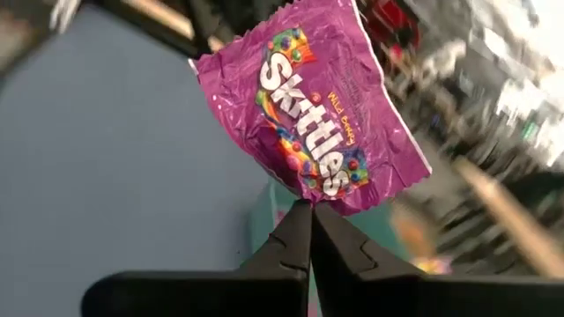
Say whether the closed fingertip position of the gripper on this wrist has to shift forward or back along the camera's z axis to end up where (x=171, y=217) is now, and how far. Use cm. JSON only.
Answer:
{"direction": "forward", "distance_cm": 22.4}

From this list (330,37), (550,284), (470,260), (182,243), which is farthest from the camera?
(470,260)

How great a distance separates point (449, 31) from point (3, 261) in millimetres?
4561

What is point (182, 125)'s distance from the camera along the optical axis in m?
0.448

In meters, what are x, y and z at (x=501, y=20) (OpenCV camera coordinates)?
(2.604, -1.669, 3.392)

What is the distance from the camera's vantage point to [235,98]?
99 millimetres

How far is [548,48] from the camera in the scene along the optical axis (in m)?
3.231

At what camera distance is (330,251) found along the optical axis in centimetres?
7.5

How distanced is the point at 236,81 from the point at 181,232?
0.275 metres

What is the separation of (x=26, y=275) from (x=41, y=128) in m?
0.159

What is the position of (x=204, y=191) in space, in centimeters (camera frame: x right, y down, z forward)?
(-10.9, 4.3, 39.1)

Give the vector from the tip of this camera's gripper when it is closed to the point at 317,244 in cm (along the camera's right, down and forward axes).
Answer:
(-0.1, 0.7, -2.4)

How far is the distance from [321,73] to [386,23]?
466.8 centimetres

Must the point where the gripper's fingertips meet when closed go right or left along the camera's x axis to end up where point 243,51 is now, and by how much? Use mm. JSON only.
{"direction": "left", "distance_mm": 25}

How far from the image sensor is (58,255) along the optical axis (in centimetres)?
24.1

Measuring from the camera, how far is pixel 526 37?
3.302m

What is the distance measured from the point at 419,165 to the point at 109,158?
1.109ft

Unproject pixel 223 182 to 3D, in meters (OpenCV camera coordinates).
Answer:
(-0.091, 0.034, 0.425)

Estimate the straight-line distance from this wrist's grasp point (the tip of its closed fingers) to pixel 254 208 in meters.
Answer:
0.283

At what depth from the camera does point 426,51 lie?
149.38 inches

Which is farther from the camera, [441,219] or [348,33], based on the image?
[441,219]

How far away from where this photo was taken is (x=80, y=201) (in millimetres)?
280

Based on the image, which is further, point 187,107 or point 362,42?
point 187,107

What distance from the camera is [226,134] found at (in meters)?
0.508

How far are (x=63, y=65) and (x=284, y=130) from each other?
0.416 meters

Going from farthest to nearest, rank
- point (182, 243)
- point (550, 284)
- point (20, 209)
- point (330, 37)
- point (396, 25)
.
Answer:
point (396, 25)
point (182, 243)
point (20, 209)
point (330, 37)
point (550, 284)
